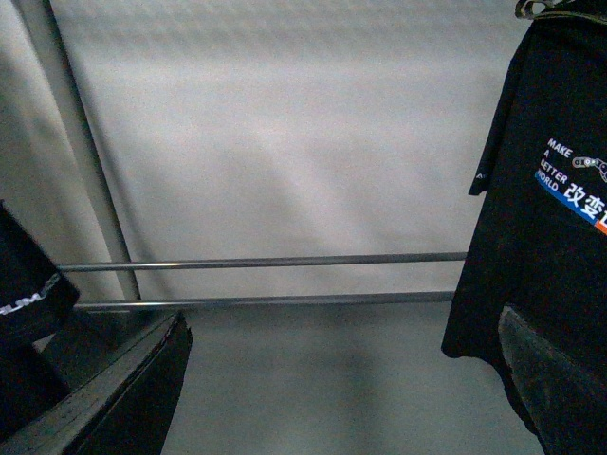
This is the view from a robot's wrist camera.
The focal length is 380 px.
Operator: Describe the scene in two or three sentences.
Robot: Dark fabric with printed lettering hangs at the right, and more dark material is at the left edge. Between them, metal bars run across in front of a pale panel, with a grey surface below. Dark gripper fingers reach in from the lower corners.
Operator: Which is farther out, the black shirt located at 551,246 or pixel 60,33?
Robot: pixel 60,33
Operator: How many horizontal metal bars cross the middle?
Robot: Two bars
Operator: How much further from the lens than pixel 562,396 is pixel 517,51?
Robot: 0.513 metres
Operator: From this vantage point, how far off is pixel 55,124?
Robot: 1.169 metres
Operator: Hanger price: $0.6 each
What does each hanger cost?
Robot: Each hanger costs $0.6.
Operator: Along the viewing direction, how far away is pixel 572,424?
Robot: 0.075 metres
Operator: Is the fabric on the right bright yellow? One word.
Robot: No
